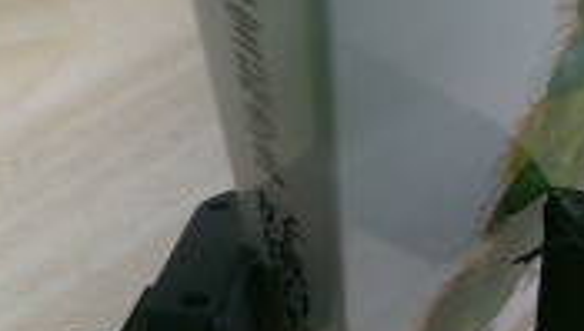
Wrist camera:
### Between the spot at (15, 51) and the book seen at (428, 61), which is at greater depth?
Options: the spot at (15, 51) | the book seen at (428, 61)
the spot at (15, 51)

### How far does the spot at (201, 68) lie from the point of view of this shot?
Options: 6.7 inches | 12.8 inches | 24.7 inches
6.7 inches

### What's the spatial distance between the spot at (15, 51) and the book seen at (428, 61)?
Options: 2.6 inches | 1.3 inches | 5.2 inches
5.2 inches

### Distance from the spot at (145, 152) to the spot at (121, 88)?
0.7 inches

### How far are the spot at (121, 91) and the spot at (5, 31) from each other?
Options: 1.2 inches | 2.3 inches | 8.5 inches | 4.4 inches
1.2 inches

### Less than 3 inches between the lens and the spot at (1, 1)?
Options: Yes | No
No

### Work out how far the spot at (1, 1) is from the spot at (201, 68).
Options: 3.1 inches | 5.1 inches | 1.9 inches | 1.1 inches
1.9 inches

